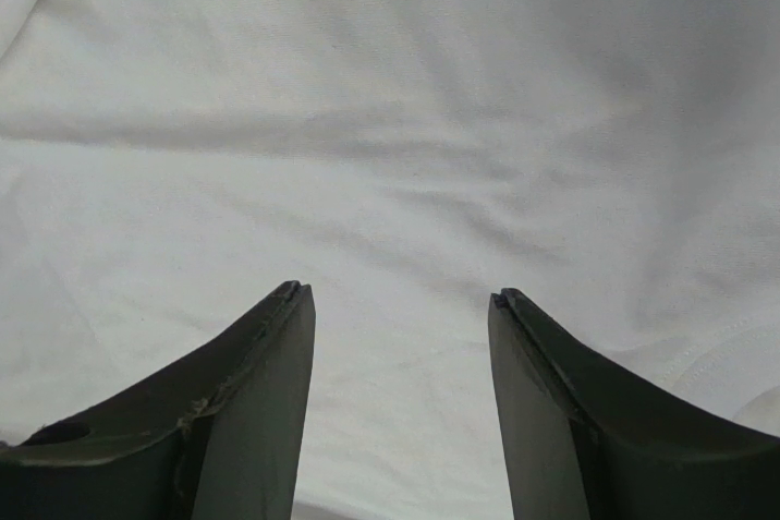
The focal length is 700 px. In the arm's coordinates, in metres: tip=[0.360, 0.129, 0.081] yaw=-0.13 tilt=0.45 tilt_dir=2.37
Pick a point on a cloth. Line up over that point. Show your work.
Cloth: pixel (711, 122)
Going straight down, the gripper lands at: (483, 150)
Error right in the image ≈ 0.057 m
Error up in the image ≈ 0.019 m
Image right, in the arm's axes = (cos(yaw), sin(yaw)) = (cos(-0.13), sin(-0.13)) = (0.992, -0.130)
Image up, in the arm's axes = (-sin(yaw), cos(yaw)) = (0.130, 0.992)
Move = error right * image right + error up * image up = 0.057 * (0.992, -0.130) + 0.019 * (0.130, 0.992) = (0.059, 0.011) m
New position = tip + move = (0.360, 0.129) + (0.059, 0.011) = (0.419, 0.140) m
Length of the move = sqrt(0.059^2 + 0.011^2) = 0.060 m
Lined up before moving (within 0.02 m)? 0.060 >= 0.02, so no
